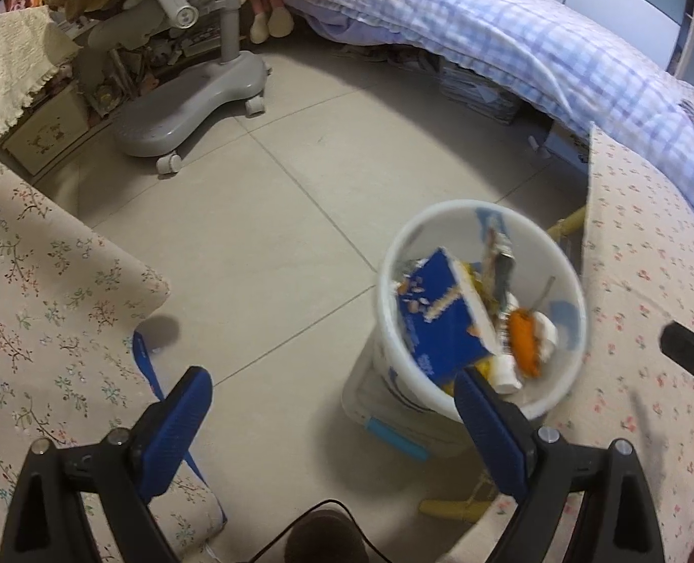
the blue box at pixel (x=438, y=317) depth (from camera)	21.4 centimeters
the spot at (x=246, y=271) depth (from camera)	58.1 centimeters
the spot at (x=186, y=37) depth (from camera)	95.0 centimeters
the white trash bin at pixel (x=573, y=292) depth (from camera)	22.1 centimeters
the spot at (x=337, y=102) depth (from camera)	85.2 centimeters
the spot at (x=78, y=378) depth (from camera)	23.8 centimeters
